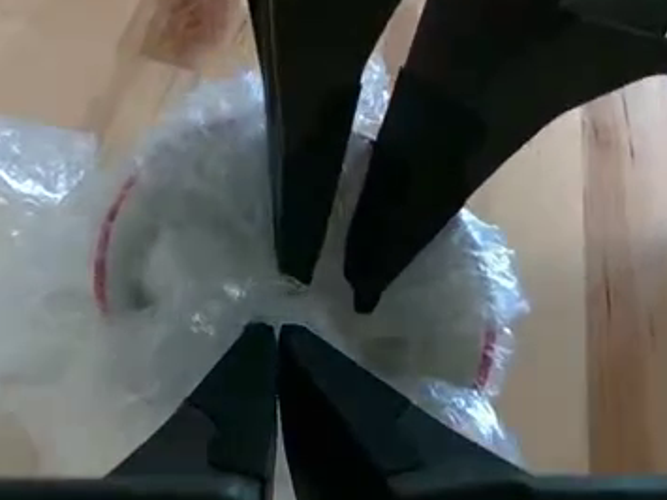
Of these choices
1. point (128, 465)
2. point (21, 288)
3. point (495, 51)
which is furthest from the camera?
point (21, 288)

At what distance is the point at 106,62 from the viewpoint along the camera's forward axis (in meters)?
0.244

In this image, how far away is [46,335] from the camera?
0.182 metres

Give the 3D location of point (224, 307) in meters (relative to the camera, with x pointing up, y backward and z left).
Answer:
(-0.012, -0.126, 0.023)

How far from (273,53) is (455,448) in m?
0.072

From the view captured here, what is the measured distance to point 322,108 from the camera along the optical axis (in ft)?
0.376

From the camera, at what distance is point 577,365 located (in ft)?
0.794

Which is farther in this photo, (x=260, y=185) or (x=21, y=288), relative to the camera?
(x=21, y=288)

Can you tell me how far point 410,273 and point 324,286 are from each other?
1.8cm

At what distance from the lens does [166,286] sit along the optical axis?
126 millimetres

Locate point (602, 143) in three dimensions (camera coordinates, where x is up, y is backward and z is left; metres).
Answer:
(0.047, -0.294, -0.118)

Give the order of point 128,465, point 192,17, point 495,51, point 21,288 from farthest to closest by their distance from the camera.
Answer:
point 192,17
point 21,288
point 495,51
point 128,465

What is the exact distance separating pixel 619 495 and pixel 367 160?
10.6 cm

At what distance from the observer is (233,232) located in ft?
0.426

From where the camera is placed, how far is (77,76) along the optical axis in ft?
0.777

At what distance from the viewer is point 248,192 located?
13.1 centimetres

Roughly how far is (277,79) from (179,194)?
3.5 centimetres

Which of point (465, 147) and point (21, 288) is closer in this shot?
point (465, 147)

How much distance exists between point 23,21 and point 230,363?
0.223m

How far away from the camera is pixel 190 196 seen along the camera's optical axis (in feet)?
0.420

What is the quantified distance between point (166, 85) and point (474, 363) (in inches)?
7.21

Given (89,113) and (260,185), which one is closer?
(260,185)

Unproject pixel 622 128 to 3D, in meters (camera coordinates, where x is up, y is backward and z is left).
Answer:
(0.055, -0.302, -0.130)
